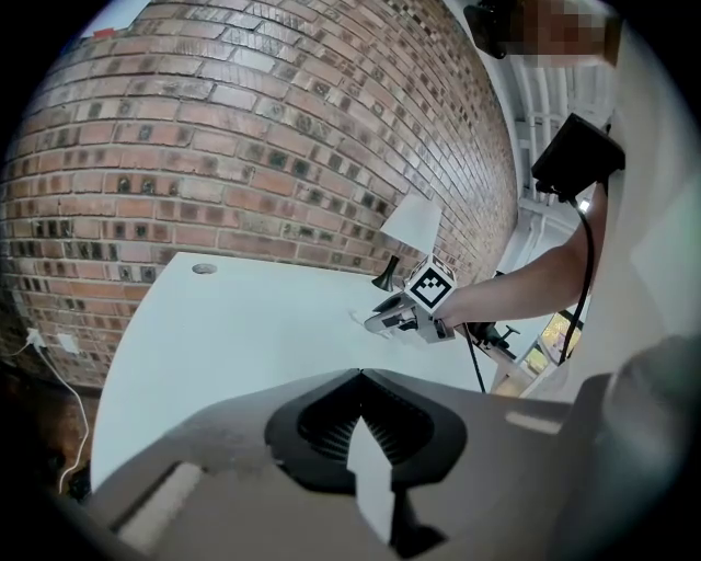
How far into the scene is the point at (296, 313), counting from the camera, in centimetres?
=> 31.7 centimetres.
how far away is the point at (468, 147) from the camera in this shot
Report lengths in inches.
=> It's about 26.7 inches away.
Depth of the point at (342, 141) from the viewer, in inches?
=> 16.1 inches from the camera.
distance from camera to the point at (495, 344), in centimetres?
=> It's about 163.0 centimetres away.
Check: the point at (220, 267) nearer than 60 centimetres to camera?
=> Yes
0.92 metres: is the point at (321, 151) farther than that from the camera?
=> No
